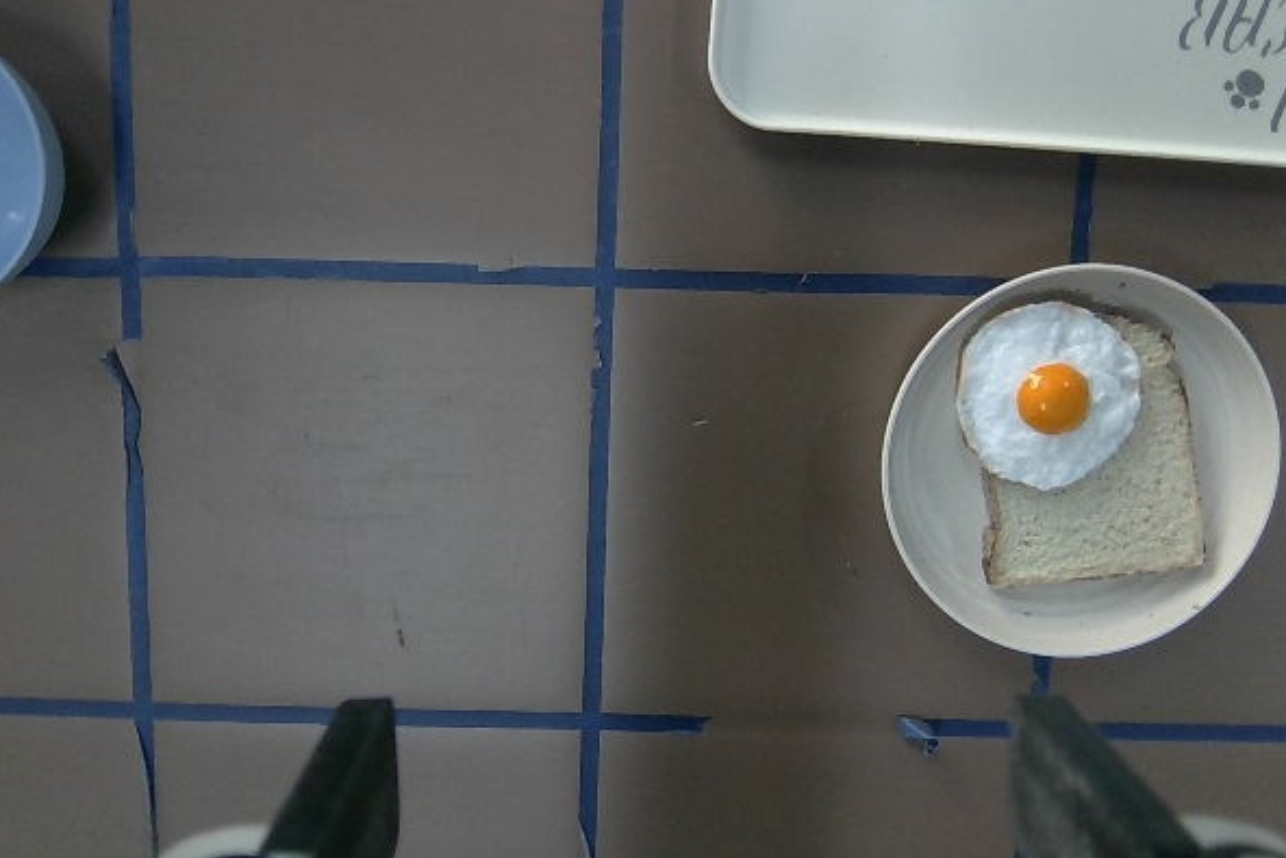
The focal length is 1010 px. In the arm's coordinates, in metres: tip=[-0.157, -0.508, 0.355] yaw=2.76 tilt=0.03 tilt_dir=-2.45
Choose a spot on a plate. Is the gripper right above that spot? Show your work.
Plate: at (930, 476)
Spot straight below the gripper: (636, 412)
Offset right in the image ≈ 0.151 m
Offset up in the image ≈ -0.035 m
Image right, in the arm's axes = (cos(yaw), sin(yaw)) = (cos(2.76), sin(2.76)) = (-0.928, 0.372)
Image up, in the arm's axes = (-sin(yaw), cos(yaw)) = (-0.372, -0.928)
Move = offset right × image right + offset up × image up = 0.151 × (-0.928, 0.372) + (-0.035) × (-0.372, -0.928) = (-0.127, 0.089) m
Target = tip + move = (-0.157, -0.508) + (-0.127, 0.089) = (-0.284, -0.419) m
Distance to move = √((-0.127)² + 0.089²) = 0.155 m
Lined up (within 0.02 m)? 0.155 ≥ 0.02, so no
